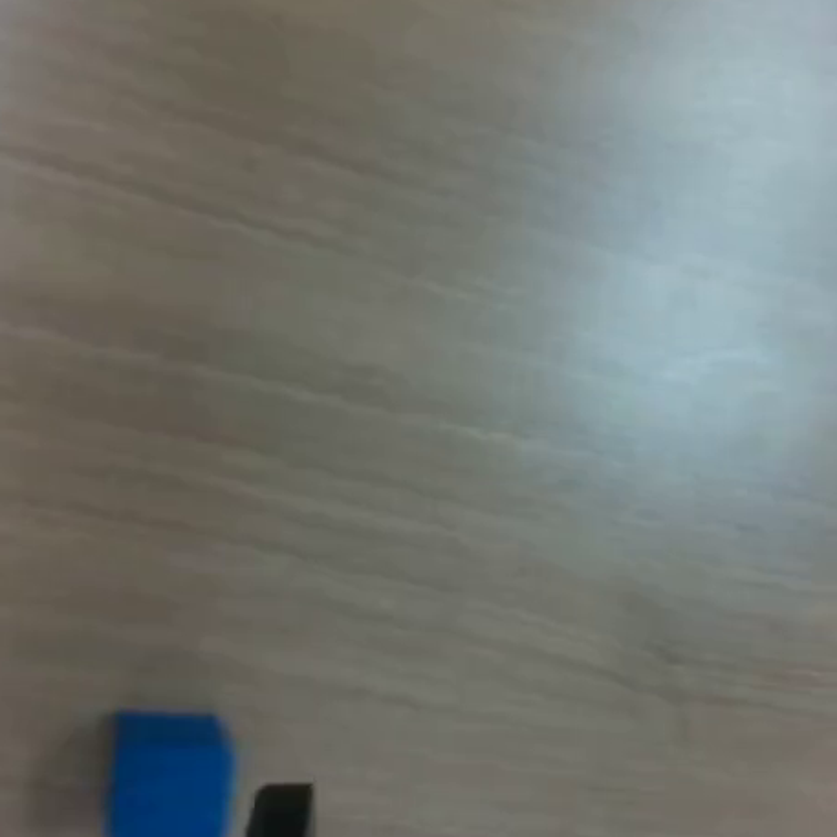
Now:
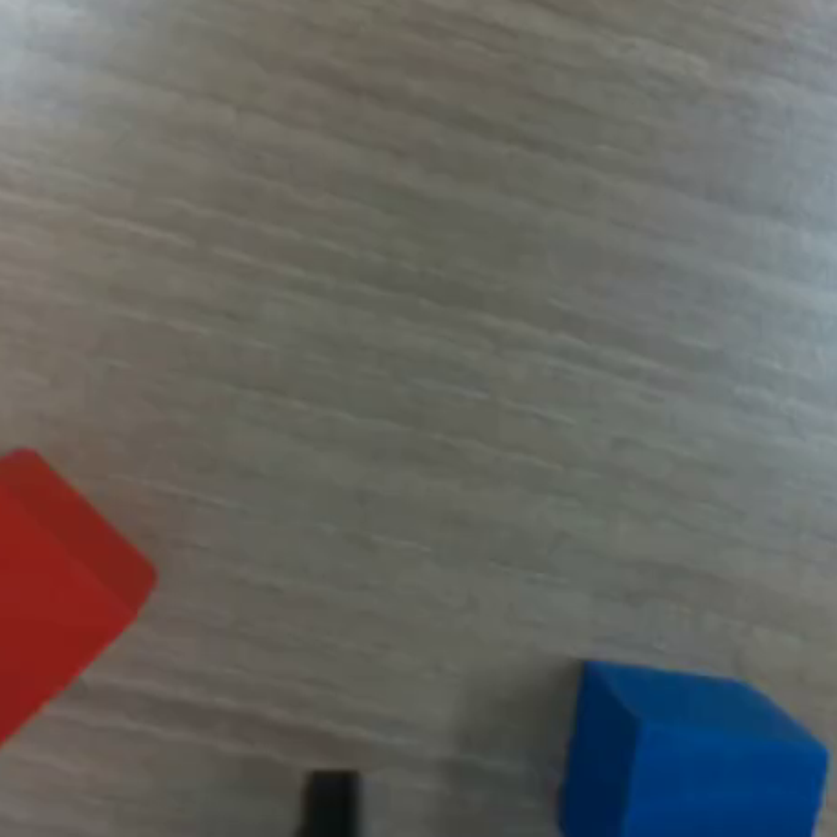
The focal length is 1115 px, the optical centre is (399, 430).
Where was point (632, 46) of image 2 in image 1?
[115, 349]
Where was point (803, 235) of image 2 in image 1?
[227, 451]
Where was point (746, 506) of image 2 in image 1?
[204, 611]
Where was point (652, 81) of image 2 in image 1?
[129, 368]
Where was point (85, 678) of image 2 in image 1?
out of view
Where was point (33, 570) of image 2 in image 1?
out of view
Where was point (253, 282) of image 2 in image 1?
out of view
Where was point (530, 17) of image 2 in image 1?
[49, 334]
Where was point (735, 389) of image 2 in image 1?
[192, 542]
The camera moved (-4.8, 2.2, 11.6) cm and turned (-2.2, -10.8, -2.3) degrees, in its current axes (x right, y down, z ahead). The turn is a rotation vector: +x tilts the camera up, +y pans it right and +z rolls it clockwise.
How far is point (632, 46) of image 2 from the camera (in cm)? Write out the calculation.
Same point in image 1: (115, 349)
Lens distortion: small
Without the rotation = (115, 349) rotated by (2.2, 10.8, 2.3) degrees = (335, 302)
Parallax in x = 335 - 632 = -297 px
Pixels from centre = 335 - 399 = -64 px
Depth = (focal length * move right - pixels from centre * move ahead) / parallax = (1115 * (-4.8) - (-64) * 11.6) / (-297) = (-5352 - (-742.4)) / (-297) = -4609.6 / (-297) = 15.5 cm
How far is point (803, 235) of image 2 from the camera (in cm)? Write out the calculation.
Same point in image 1: (227, 451)
Lens distortion: small
Without the rotation = (227, 451) rotated by (2.2, 10.8, 2.3) degrees = (439, 405)
Parallax in x = 439 - 803 = -364 px
Pixels from centre = 439 - 399 = 40 px
Depth = (focal length * move right - pixels from centre * move ahead) / parallax = (1115 * (-4.8) - 40 * 11.6) / (-364) = (-5352 - 464) / (-364) = -5816 / (-364) = 16.0 cm
